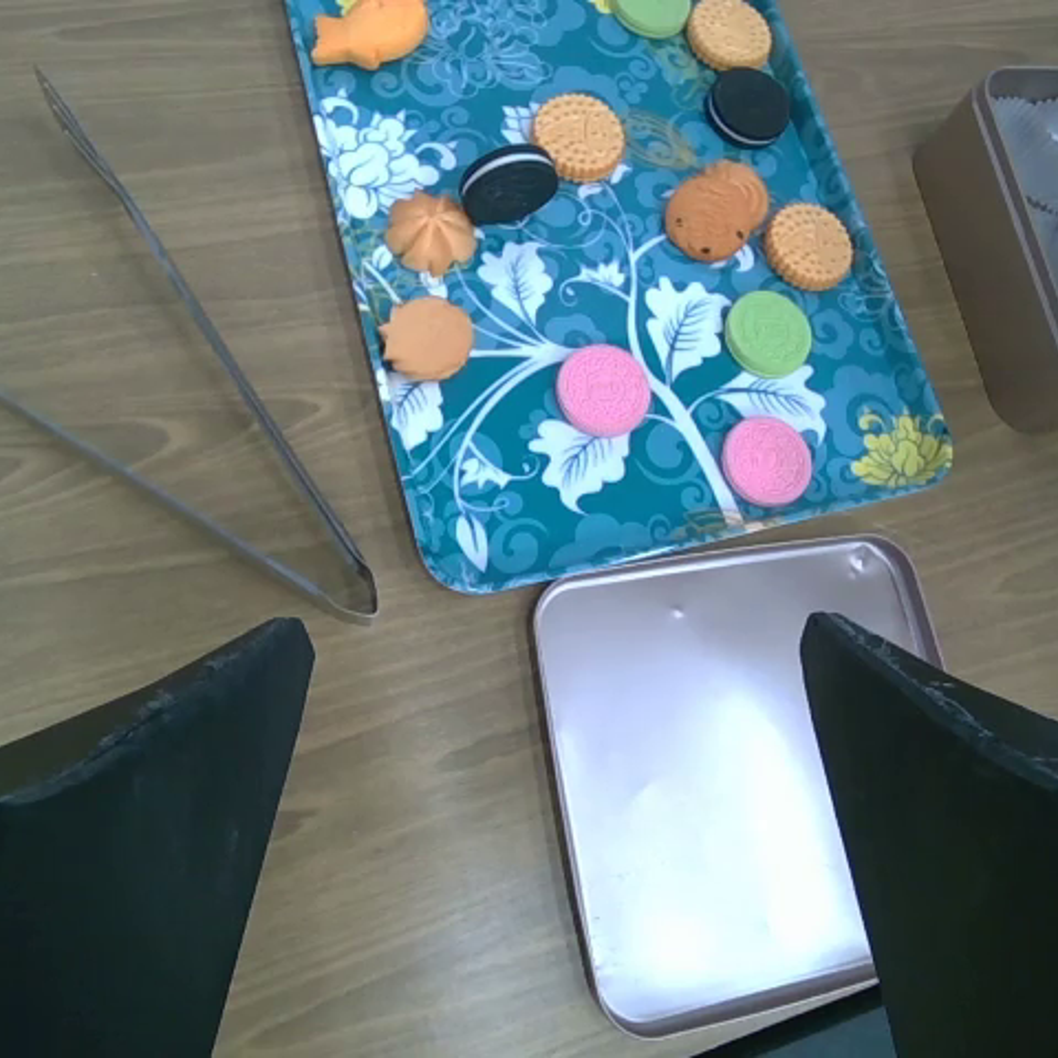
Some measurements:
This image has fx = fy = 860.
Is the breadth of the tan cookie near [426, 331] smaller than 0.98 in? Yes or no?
no
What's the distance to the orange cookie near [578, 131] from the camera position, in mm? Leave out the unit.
427
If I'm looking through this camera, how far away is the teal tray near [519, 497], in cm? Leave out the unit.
38.1
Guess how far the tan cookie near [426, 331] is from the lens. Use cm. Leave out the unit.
37.7
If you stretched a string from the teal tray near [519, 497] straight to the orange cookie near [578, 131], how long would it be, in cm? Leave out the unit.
19.2
